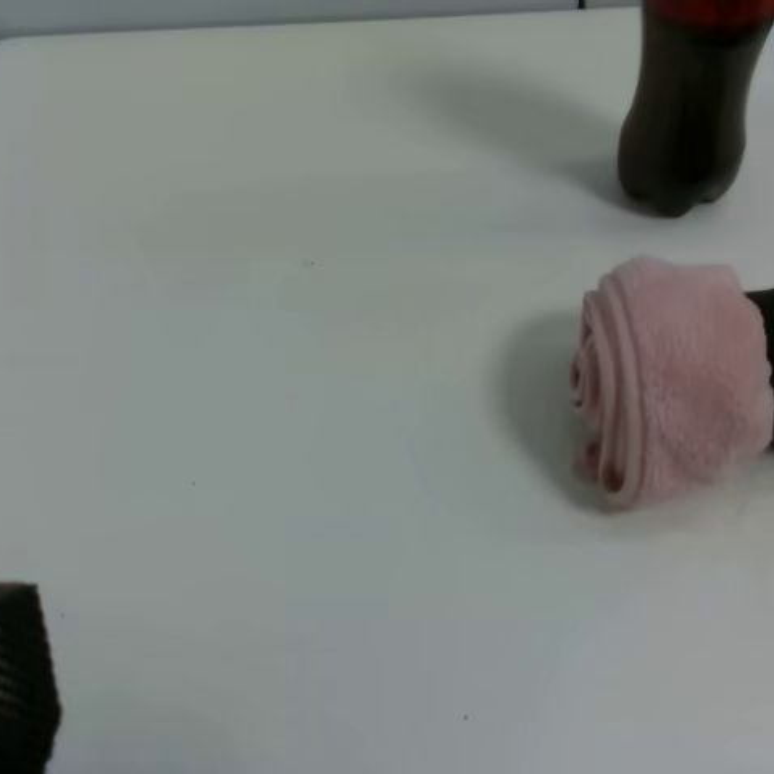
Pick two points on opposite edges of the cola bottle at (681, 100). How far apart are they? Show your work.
Real span: about 5.1 cm
Opposite edges: (635, 93), (745, 111)
Span in the image = sqrt((745 - 635)^2 + (111 - 93)^2) = 111 px
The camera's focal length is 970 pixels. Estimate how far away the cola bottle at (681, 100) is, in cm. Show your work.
Depth = focal length * real span / span in the image = 970 * 5.1 / 111 = 44.6 cm
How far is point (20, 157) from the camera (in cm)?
56.2
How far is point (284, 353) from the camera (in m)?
0.466
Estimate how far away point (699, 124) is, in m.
0.457
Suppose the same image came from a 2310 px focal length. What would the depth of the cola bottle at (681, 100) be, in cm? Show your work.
Depth = focal length * real span / span in the image = 2310 * 5.1 / 111 = 106.1 cm
